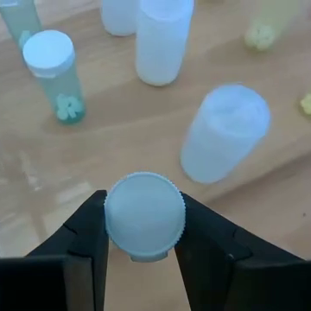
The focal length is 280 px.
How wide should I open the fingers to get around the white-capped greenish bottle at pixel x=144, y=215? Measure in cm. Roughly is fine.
3
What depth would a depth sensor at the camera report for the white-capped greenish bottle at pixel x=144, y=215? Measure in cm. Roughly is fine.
9
